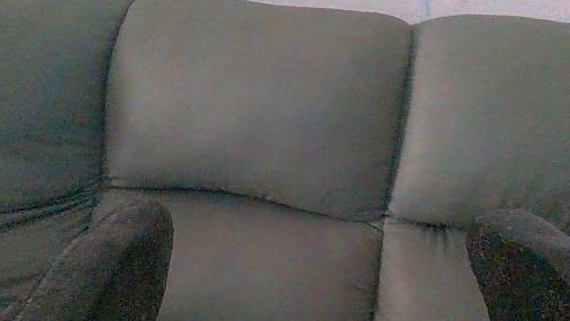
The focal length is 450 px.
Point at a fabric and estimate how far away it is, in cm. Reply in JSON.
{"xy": [244, 97], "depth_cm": 72.3}
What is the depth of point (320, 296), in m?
0.738
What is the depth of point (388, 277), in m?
0.745
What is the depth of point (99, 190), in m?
0.838
